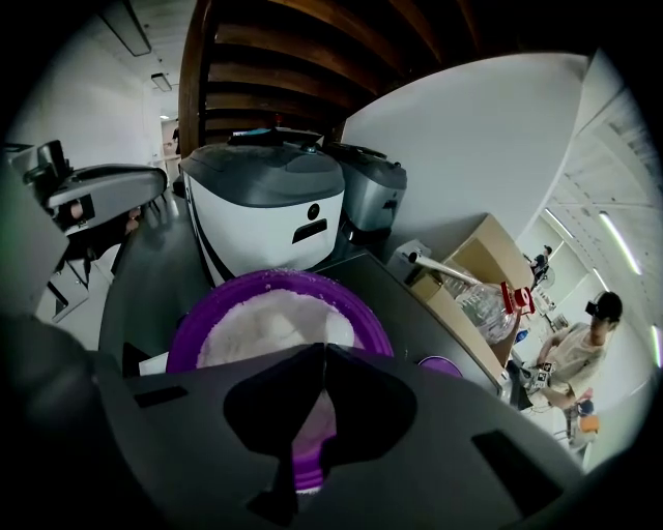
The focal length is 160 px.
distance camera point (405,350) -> It's 0.279 m away.
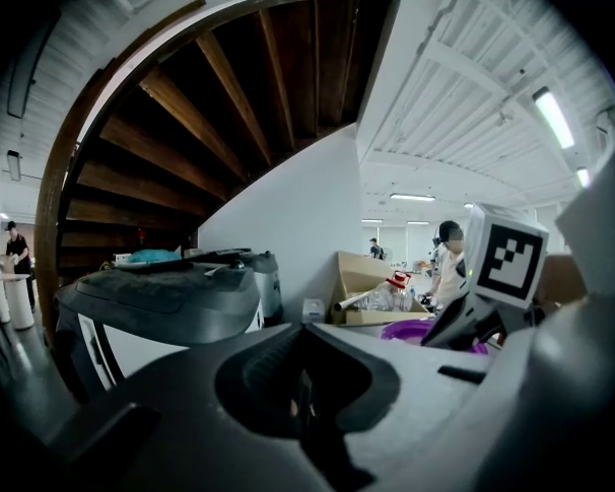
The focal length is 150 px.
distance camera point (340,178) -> It's 1.445 m away.
